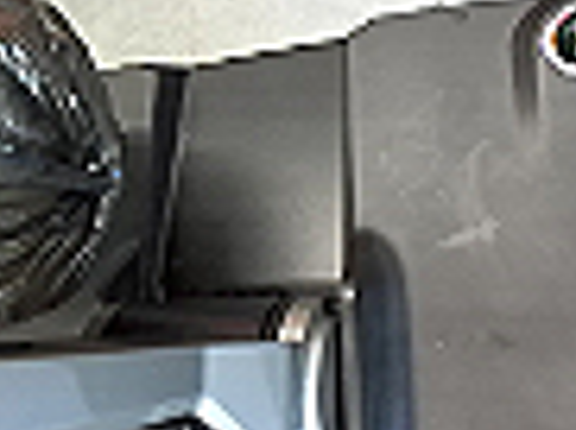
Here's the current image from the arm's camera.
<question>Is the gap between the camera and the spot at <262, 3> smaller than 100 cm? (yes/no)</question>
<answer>yes</answer>
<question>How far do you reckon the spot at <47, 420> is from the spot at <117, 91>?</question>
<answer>Around 0.415 m.</answer>
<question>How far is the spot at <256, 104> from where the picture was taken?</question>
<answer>Looks like 0.536 m.</answer>
